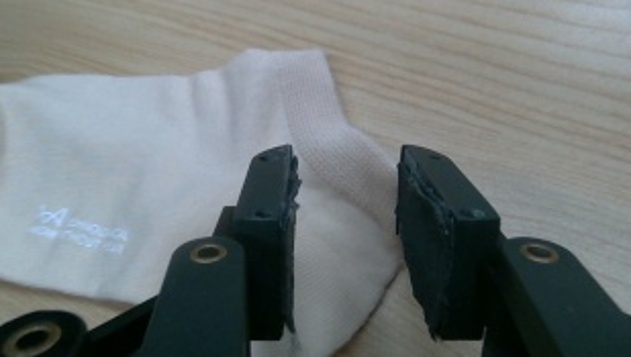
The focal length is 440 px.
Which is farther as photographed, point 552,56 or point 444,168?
point 552,56

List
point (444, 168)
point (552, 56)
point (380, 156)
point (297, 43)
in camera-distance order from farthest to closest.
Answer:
point (297, 43) > point (552, 56) > point (380, 156) > point (444, 168)

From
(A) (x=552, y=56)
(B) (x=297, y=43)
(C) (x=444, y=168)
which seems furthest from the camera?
(B) (x=297, y=43)

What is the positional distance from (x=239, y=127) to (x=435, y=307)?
84 millimetres

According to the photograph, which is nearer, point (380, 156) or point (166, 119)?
point (380, 156)

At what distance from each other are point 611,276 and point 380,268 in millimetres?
57

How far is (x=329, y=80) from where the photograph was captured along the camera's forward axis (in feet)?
0.480

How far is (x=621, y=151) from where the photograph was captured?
11.9 centimetres

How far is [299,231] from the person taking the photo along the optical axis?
0.109 metres

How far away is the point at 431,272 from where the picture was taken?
0.082m

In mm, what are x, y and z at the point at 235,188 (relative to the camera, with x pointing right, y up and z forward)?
(-22, -3, 123)

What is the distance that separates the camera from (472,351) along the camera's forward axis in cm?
10.6

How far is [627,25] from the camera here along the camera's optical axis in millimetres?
134

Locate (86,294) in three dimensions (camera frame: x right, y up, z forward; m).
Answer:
(-0.061, -0.031, 0.119)

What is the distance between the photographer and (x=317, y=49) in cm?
15.3

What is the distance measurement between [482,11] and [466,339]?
0.373 ft

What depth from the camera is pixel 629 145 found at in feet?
0.391

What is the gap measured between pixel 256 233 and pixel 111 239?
0.244 ft

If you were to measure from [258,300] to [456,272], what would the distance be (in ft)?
0.111

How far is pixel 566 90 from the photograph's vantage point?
5.10 inches

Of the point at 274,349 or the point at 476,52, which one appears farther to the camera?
the point at 476,52

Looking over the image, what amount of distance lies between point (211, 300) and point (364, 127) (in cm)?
9.0

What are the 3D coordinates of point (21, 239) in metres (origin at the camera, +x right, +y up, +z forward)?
(-0.096, -0.020, 0.144)
